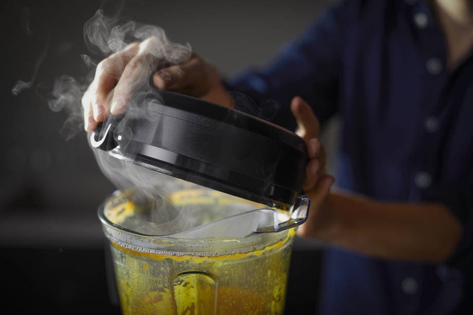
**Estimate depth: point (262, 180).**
Looks like 49.9 cm.

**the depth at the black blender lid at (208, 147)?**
The camera is 48.4 cm from the black blender lid at (208, 147).

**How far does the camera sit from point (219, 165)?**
48.5 cm or so.

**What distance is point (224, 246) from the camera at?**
I'd say 50.1 cm.

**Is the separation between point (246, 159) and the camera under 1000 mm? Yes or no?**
Yes

